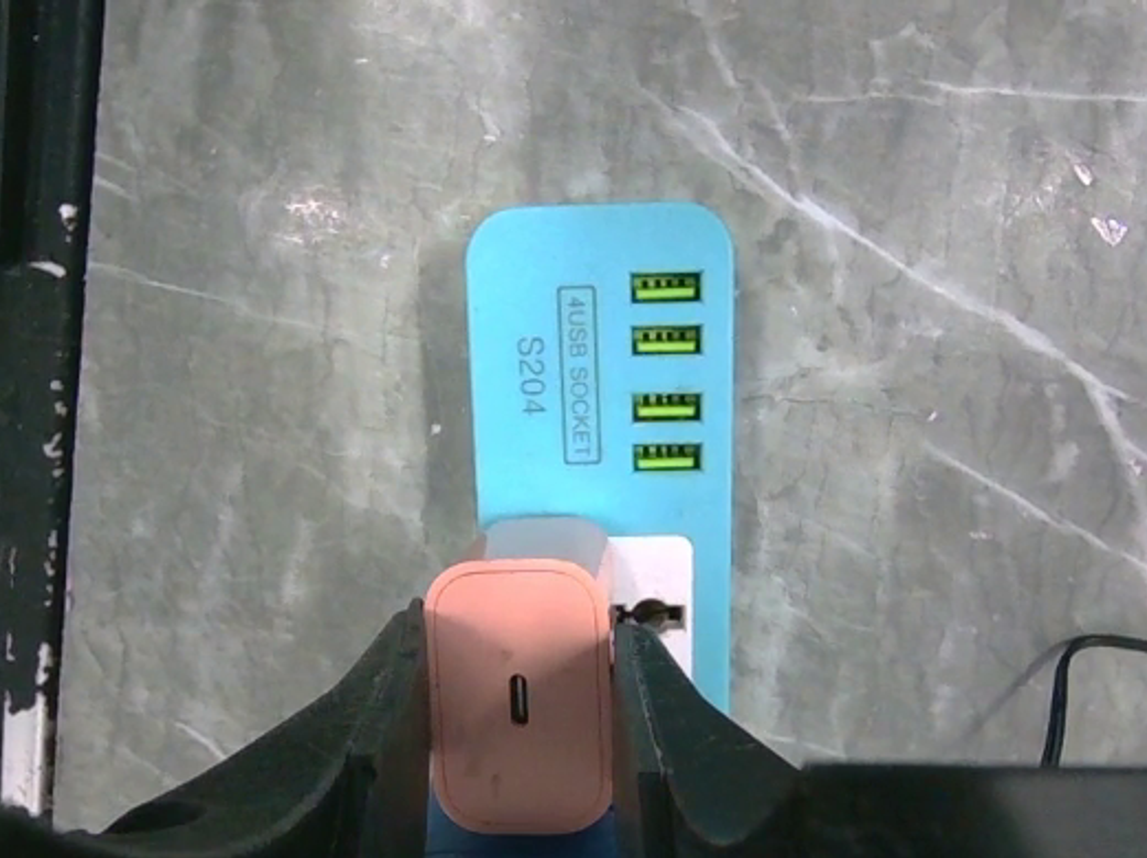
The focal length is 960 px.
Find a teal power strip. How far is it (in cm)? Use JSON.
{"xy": [597, 280], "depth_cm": 17.2}
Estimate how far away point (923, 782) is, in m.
0.034
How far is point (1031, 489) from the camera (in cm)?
20.9
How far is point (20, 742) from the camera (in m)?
0.235
